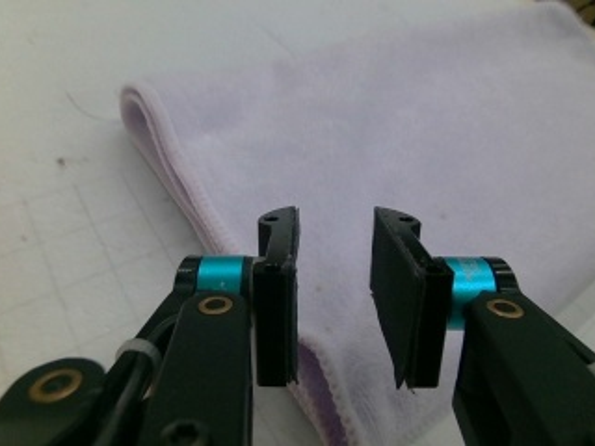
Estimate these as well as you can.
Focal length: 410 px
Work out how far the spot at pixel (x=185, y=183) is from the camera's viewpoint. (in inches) Around 6.3 in
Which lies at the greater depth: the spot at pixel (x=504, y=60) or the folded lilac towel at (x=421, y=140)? The spot at pixel (x=504, y=60)
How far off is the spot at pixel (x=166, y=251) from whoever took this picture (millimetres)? Around 159 mm
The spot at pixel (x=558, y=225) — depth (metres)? Around 0.203 m
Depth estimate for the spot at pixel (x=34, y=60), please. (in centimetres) Around 22.7 cm
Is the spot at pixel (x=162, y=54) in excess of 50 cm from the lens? No
